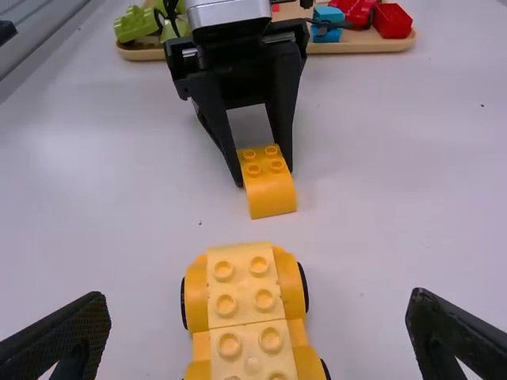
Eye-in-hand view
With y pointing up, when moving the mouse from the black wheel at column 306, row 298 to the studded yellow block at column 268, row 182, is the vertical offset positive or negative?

positive

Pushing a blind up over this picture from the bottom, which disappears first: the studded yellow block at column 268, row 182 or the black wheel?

the black wheel

